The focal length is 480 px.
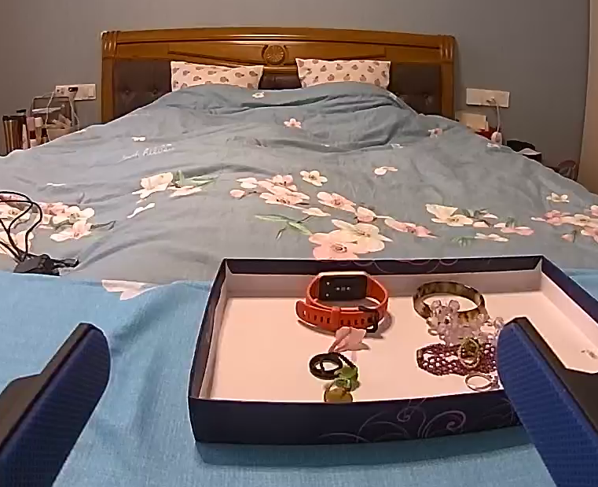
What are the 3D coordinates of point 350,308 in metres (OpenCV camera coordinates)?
(0.038, 0.048, 0.356)

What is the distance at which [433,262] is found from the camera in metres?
0.417

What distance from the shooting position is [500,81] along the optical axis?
231.0 centimetres

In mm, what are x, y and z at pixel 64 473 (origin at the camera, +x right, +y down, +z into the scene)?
(-120, 122, 210)

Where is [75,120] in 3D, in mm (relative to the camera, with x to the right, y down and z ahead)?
(-1198, -628, 2326)

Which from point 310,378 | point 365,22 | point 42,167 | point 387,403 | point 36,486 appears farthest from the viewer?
point 365,22

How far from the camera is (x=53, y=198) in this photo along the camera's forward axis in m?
0.960

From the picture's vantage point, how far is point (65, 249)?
0.725 m

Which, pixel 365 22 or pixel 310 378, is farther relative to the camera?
pixel 365 22

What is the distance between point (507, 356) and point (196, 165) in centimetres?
96.0

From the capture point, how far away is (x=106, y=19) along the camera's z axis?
2192 millimetres

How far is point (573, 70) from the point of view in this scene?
2271 millimetres

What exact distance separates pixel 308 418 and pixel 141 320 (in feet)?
0.553

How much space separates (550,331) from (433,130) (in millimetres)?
1639

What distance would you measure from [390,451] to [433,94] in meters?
2.245

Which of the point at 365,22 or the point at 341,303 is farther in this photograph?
the point at 365,22

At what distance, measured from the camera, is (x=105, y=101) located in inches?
89.10

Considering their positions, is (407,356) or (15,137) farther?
(15,137)

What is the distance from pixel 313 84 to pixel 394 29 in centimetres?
55.5

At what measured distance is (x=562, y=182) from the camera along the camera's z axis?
1174mm

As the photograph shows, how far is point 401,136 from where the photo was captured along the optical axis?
1801 millimetres

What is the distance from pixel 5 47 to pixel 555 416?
2.974 meters

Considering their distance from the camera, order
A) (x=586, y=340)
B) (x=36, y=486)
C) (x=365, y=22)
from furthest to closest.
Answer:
(x=365, y=22)
(x=586, y=340)
(x=36, y=486)
